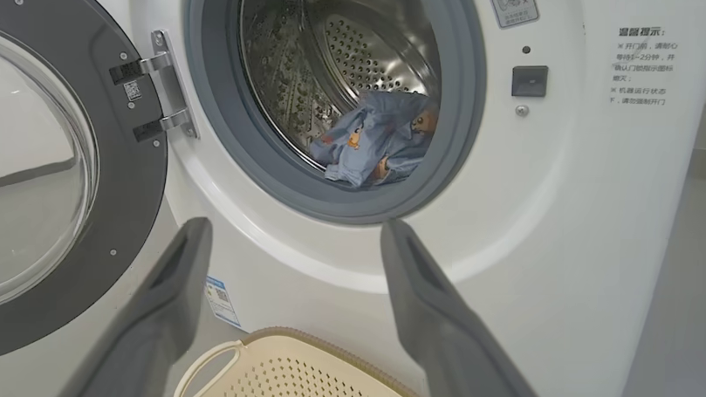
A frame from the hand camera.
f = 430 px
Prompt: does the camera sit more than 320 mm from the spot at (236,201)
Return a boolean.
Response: true

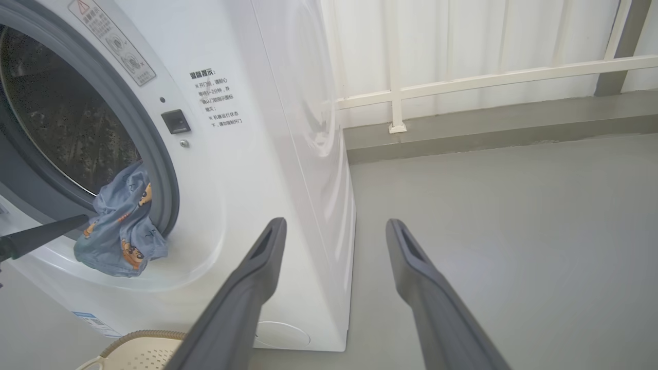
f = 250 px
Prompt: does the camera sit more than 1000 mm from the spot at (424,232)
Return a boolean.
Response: false

